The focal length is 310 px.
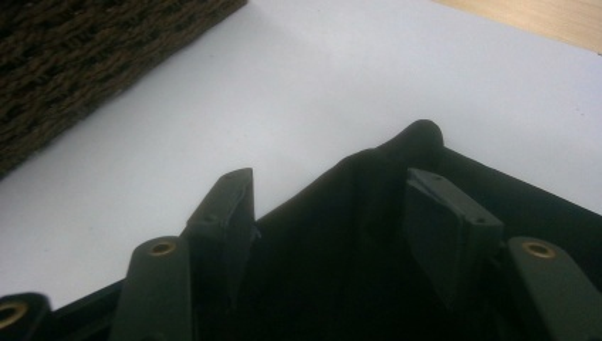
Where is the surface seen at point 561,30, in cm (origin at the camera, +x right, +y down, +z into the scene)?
(17.6, -9.5, 20.7)

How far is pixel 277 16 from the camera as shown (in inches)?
8.32

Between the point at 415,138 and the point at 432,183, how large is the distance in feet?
0.17

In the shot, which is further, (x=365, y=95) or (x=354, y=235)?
(x=365, y=95)

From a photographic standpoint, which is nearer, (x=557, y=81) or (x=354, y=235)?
(x=354, y=235)

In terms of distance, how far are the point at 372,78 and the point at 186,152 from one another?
0.363 ft

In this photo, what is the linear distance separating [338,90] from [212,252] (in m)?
0.13

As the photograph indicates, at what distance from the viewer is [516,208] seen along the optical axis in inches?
4.74

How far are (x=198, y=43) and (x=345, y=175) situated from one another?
14.7cm

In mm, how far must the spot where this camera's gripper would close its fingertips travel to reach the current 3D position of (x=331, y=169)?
17

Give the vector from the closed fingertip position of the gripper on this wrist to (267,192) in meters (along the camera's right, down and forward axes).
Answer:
(-0.025, 0.004, 0.035)

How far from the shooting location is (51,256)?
141mm

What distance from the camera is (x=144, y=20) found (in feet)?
0.56

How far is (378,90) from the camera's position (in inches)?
6.76

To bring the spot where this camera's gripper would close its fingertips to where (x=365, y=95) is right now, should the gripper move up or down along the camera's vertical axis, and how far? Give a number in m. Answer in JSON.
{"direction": "up", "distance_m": 0.048}

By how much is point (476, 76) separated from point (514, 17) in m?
0.09

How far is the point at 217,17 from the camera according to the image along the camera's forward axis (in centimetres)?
20.6

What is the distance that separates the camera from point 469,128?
15.4cm

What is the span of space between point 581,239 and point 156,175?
0.583ft

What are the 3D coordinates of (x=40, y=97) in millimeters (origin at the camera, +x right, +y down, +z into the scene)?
(-129, -36, 151)

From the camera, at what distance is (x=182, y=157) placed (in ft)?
0.53

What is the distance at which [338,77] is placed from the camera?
0.588 feet

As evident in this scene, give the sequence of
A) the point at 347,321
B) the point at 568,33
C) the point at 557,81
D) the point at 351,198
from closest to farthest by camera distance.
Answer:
the point at 347,321 → the point at 351,198 → the point at 557,81 → the point at 568,33

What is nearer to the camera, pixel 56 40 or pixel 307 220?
pixel 307 220

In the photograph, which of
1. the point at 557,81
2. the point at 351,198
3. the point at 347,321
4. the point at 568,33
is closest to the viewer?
the point at 347,321

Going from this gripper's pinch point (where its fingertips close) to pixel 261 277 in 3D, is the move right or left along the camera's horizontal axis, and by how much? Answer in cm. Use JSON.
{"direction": "left", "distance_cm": 2.2}

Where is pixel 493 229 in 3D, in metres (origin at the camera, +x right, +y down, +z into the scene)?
(0.043, 0.013, 0.068)
